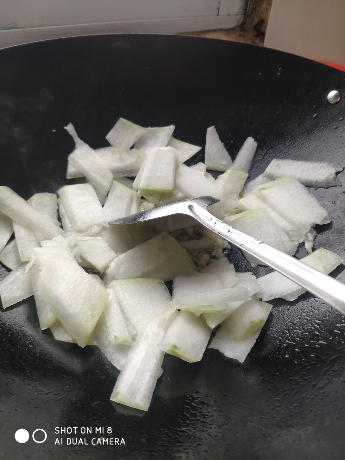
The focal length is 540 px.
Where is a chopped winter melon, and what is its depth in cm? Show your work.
Location: (142, 364)
Endpoints: (127, 405), (167, 307)
Apparent size = √((167 − 127)² + (405 − 307)²) = 106 px
Physical size ≈ 6.7 cm
Distance = focal length × physical size / apparent size = 540 × 6.7 / 106 = 34.1 cm
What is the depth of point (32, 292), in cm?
37.4
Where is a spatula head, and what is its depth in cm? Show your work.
Location: (167, 210)
Endpoints: (109, 224), (217, 199)
Apparent size = √((217 − 109)² + (224 − 199)²) = 111 px
Physical size ≈ 8.1 cm
Distance = focal length × physical size / apparent size = 540 × 8.1 / 111 = 39.4 cm
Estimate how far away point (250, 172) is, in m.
0.471
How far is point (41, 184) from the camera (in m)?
0.446
